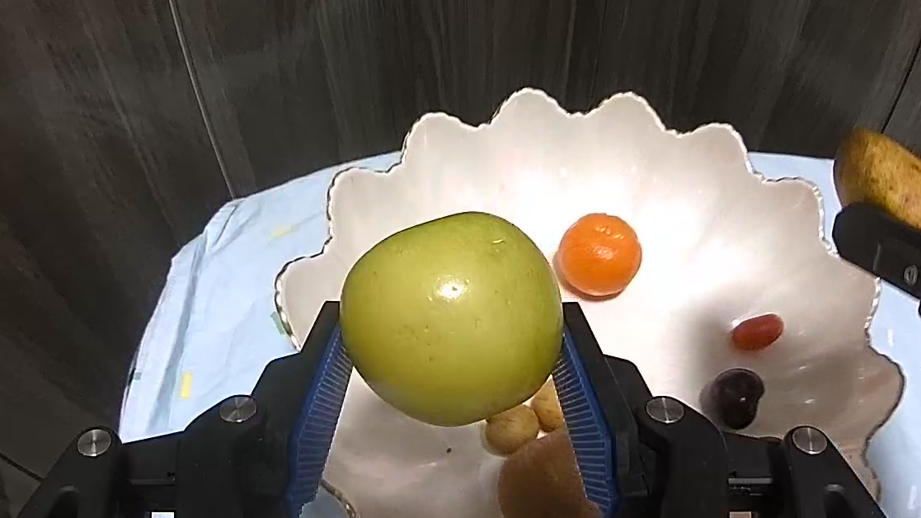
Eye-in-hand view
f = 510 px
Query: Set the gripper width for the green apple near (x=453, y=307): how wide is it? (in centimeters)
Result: 4.4 centimeters
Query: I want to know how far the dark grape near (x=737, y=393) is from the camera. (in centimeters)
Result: 19.1 centimeters
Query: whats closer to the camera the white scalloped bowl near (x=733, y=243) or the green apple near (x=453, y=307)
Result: the green apple
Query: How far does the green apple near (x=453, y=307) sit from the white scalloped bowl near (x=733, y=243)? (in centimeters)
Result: 23.9 centimeters
